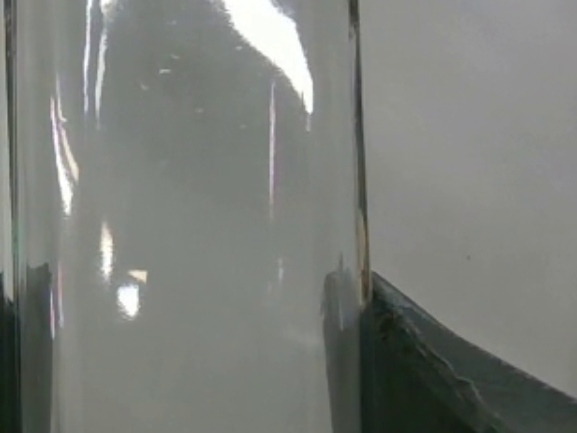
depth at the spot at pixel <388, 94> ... 0.376 metres.
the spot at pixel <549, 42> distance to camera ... 0.418 metres.
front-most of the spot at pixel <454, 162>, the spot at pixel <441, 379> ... The spot at pixel <441, 379>.
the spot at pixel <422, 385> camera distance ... 0.098 metres.
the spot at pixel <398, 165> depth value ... 0.381 metres.
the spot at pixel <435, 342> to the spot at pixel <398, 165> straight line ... 0.276 metres.
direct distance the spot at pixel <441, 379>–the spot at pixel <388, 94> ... 0.292 metres.
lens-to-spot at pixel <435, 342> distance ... 0.110 metres.
